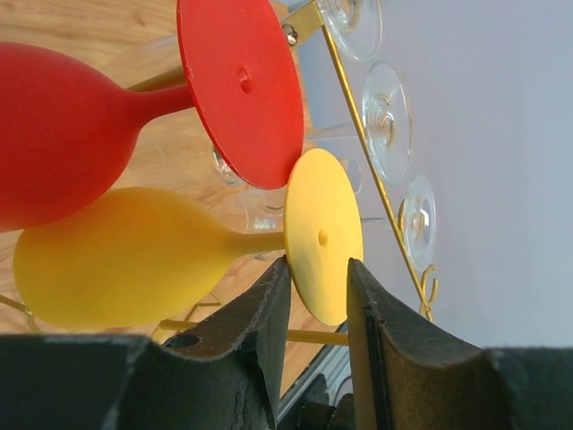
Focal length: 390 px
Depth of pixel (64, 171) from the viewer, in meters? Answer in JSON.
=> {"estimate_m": 0.157}
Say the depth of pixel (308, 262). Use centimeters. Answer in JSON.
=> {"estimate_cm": 14.8}
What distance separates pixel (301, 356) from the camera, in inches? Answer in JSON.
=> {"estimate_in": 29.1}
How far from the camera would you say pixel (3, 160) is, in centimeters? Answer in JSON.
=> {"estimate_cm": 15.0}
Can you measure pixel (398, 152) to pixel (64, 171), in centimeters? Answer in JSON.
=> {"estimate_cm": 18.3}
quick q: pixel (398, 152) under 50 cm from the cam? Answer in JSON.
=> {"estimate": true}
